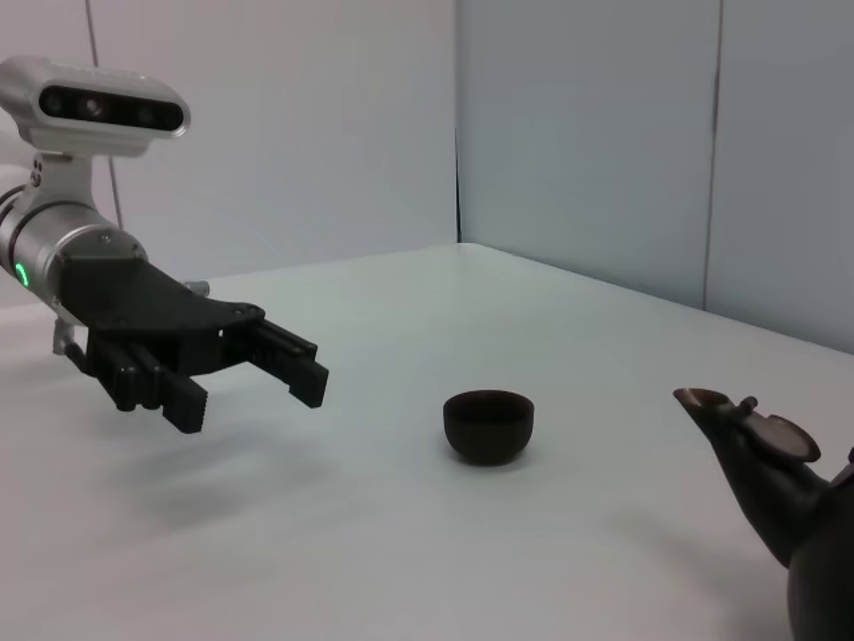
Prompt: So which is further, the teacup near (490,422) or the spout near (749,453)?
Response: Probably the teacup.

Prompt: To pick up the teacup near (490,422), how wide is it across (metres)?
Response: 0.049 m or so.

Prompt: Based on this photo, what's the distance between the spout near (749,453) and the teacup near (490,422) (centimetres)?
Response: My estimate is 19.2 cm.

